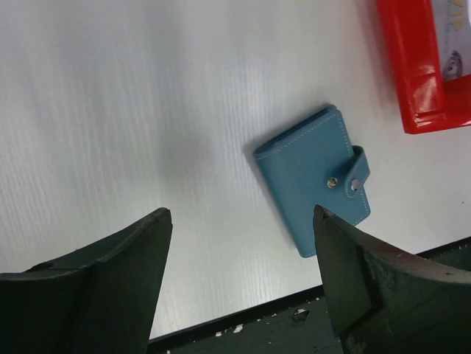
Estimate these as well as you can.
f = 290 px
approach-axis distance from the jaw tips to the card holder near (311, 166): 65mm.
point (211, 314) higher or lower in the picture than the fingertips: Lower.
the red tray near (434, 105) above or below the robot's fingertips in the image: Above.
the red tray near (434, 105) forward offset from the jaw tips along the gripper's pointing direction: 98mm.
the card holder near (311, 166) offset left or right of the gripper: Right by 53mm.
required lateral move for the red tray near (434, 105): Right.
